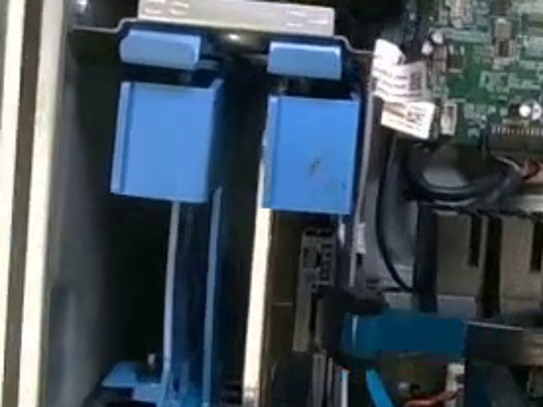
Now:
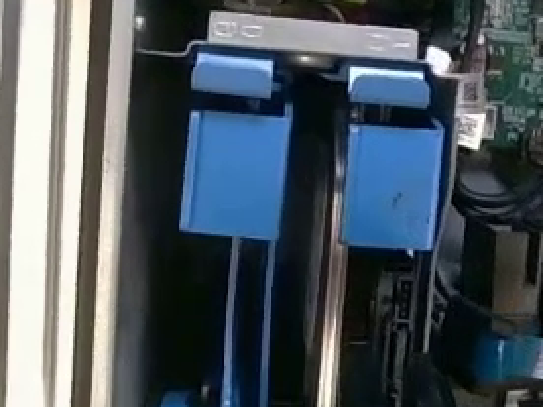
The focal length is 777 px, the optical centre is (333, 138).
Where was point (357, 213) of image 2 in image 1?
[277, 178]
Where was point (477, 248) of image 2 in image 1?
[425, 233]
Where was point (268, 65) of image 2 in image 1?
[195, 40]
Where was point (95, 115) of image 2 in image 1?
[28, 80]
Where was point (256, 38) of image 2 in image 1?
[183, 15]
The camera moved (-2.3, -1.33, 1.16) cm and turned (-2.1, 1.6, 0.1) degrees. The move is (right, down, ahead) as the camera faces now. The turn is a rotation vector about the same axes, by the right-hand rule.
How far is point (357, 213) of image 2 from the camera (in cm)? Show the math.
Match in image 1: (277, 178)
Lens distortion: small
Without the rotation = (277, 178) rotated by (2.1, -1.6, -0.1) degrees = (255, 150)
Shift in x = 255 - 357 = -102 px
Pixels from centre = 255 - 333 = -78 px
Depth = (focal length * move right - pixels from centre * move ahead) / shift = (777 * (-2.3) - (-78) * 1.16) / (-102) = (-1787.1 - (-90.48)) / (-102) = -1696.62 / (-102) = 16.6 cm
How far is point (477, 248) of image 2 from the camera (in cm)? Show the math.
Match in image 1: (425, 233)
Lens distortion: small
Without the rotation = (425, 233) rotated by (2.1, -1.6, -0.1) degrees = (403, 204)
Shift in x = 403 - 477 = -74 px
Pixels from centre = 403 - 333 = 70 px
Depth = (focal length * move right - pixels from centre * move ahead) / shift = (777 * (-2.3) - 70 * 1.16) / (-74) = (-1787.1 - 81.2) / (-74) = -1868.3 / (-74) = 25.2 cm
